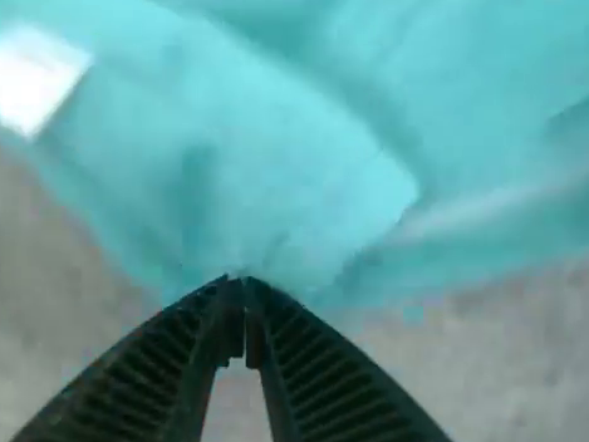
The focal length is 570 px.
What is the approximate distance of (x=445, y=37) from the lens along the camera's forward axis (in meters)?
0.133

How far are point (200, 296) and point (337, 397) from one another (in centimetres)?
4.3

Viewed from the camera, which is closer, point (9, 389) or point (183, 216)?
point (183, 216)

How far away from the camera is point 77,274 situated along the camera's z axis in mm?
176

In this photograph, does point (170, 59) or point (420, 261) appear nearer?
point (170, 59)

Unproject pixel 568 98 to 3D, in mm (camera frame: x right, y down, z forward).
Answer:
(66, -29, 140)

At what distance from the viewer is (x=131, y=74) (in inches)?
5.43

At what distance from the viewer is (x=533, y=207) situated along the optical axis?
159 millimetres

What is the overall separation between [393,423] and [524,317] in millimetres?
106

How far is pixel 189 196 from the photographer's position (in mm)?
156

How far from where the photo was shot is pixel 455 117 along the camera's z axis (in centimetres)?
14.2

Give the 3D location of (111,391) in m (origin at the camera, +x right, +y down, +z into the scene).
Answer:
(-0.030, 0.028, 0.094)

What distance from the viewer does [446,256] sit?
168 mm

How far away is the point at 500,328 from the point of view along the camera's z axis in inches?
7.18

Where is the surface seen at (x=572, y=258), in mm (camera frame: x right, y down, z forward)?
(80, 11, 168)

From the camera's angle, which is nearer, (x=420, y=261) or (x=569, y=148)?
(x=569, y=148)

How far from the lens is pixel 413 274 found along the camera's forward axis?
171 mm

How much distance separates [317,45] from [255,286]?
58 mm

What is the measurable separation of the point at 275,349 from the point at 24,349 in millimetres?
125

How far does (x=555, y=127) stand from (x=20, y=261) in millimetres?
156

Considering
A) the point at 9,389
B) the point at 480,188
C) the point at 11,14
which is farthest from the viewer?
the point at 9,389

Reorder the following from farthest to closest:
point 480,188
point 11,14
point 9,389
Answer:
point 9,389 → point 480,188 → point 11,14
